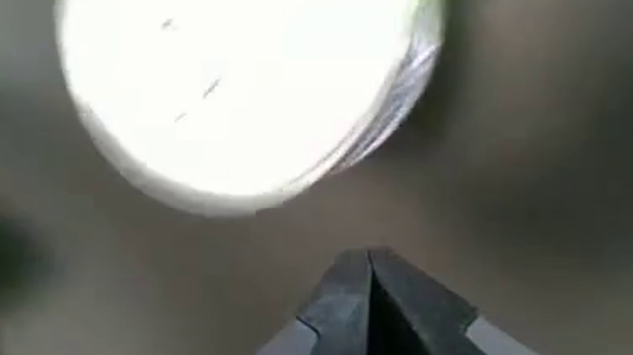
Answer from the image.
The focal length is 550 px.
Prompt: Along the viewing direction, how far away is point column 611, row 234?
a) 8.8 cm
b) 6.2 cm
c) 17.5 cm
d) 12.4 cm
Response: d) 12.4 cm

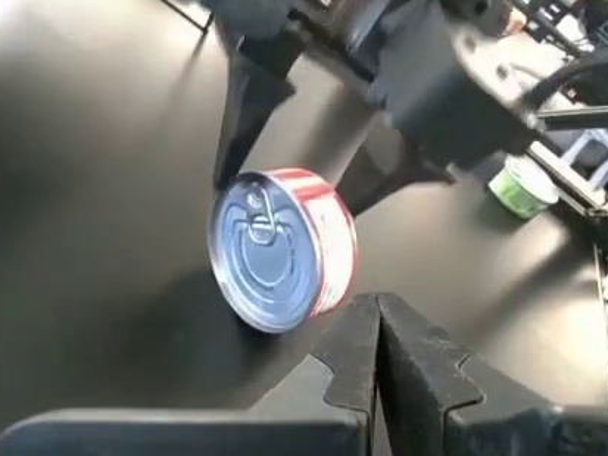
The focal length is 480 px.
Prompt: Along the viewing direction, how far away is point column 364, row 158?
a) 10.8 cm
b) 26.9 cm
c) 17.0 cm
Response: b) 26.9 cm

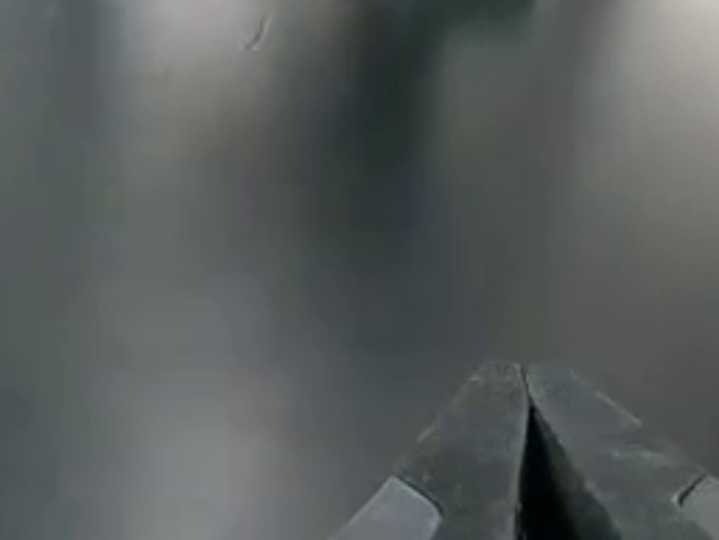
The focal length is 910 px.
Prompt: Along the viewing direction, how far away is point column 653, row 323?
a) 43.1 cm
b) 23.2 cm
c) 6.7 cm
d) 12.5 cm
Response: b) 23.2 cm

